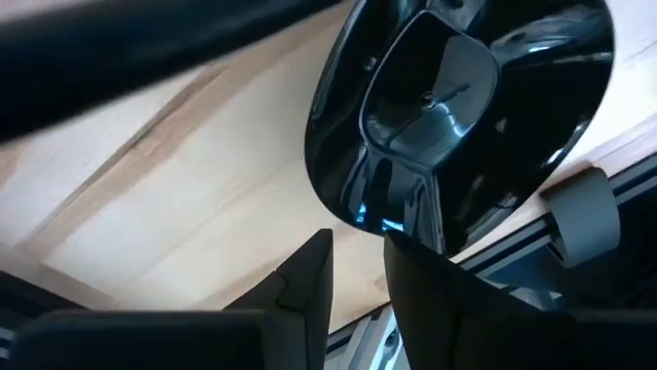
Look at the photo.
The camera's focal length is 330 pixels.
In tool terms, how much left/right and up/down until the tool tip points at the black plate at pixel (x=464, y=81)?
0.030 metres right and 0.051 metres up in the end effector's frame.
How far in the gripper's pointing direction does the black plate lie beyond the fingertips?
I'd say 0.009 metres.
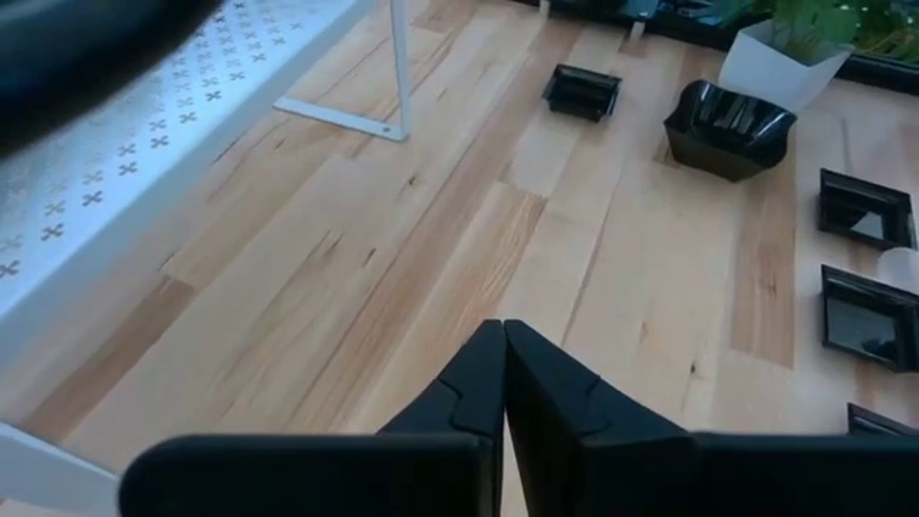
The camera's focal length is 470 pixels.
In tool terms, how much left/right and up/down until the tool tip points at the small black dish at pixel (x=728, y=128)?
0.211 metres right and 0.030 metres up in the end effector's frame.
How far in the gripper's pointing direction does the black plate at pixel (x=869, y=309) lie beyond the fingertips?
I'd say 0.176 metres.
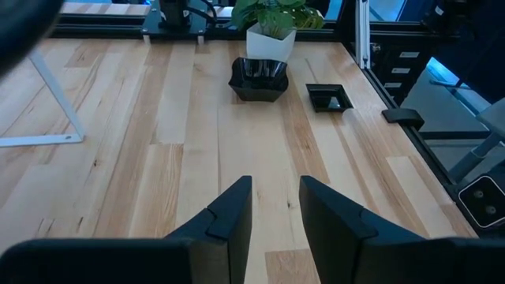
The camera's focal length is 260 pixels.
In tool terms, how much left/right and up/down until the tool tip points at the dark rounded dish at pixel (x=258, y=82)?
0.005 metres left and 0.009 metres up in the end effector's frame.
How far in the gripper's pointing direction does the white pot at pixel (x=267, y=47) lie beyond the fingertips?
I'd say 0.362 metres.
